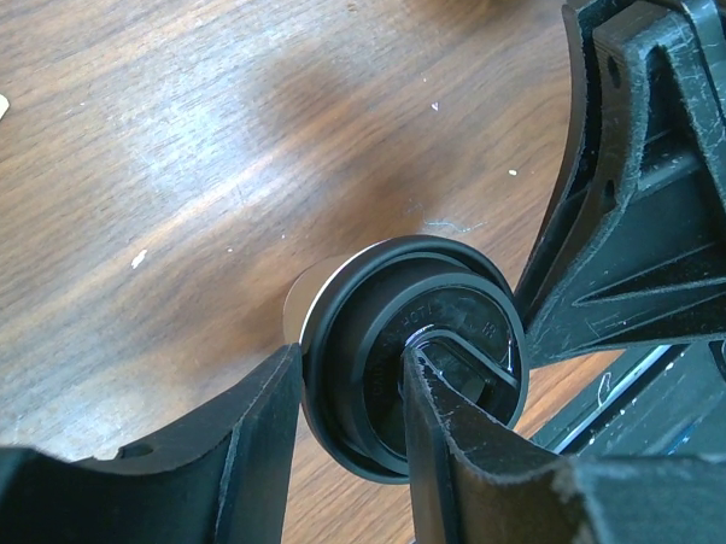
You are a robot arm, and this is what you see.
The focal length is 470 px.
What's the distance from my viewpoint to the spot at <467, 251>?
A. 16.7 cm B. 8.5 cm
A
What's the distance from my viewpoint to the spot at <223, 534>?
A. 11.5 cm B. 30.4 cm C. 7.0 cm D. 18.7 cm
C
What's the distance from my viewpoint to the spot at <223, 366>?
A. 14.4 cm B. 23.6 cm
B
